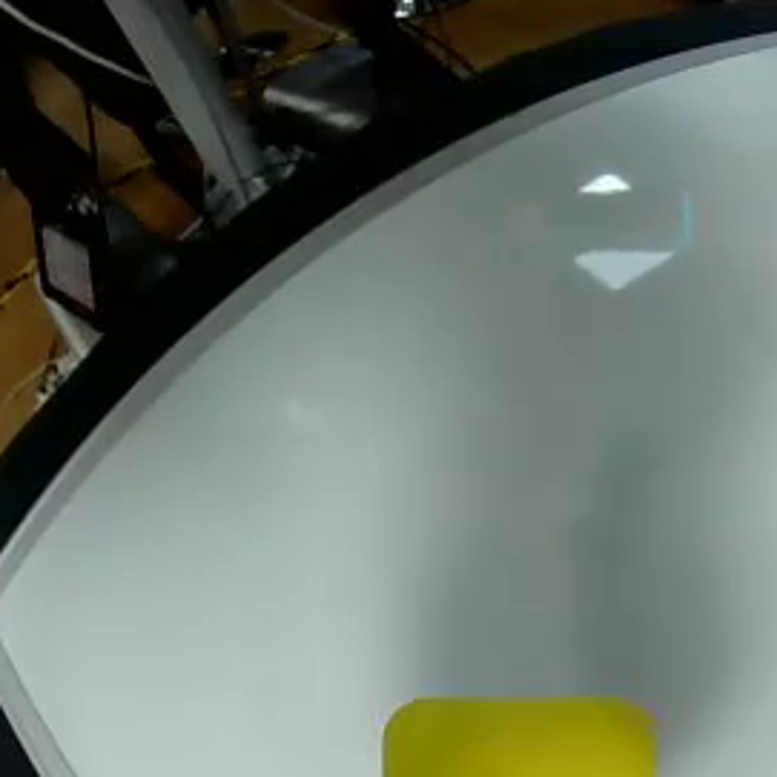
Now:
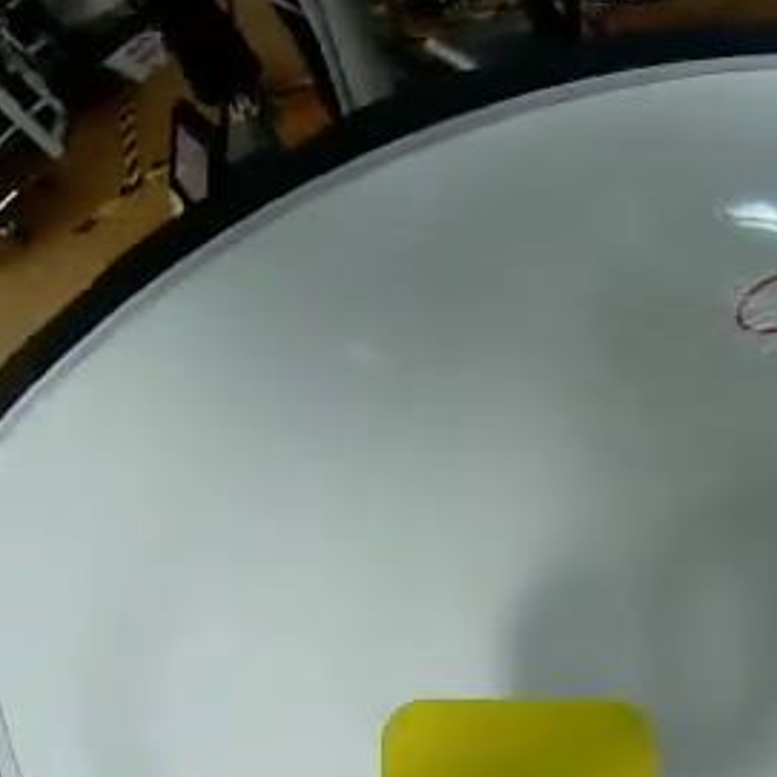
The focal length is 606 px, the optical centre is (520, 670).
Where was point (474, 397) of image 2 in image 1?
[653, 386]
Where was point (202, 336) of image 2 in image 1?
[298, 369]
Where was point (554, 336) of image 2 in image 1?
[697, 323]
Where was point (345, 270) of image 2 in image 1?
[454, 280]
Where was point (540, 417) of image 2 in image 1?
[718, 396]
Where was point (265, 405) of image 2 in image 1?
[424, 426]
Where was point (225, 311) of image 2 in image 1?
[317, 338]
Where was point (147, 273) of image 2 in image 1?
[176, 321]
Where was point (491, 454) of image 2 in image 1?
[691, 436]
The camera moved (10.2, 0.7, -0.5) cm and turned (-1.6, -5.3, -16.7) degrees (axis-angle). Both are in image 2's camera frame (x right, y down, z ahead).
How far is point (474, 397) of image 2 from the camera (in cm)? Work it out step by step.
In image 1: (653, 386)
Lens distortion: too large to triangulate
Depth ≈ 18.0 cm
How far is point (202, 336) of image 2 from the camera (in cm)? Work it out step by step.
In image 1: (298, 369)
Lens distortion: too large to triangulate
Depth ≈ 19.3 cm
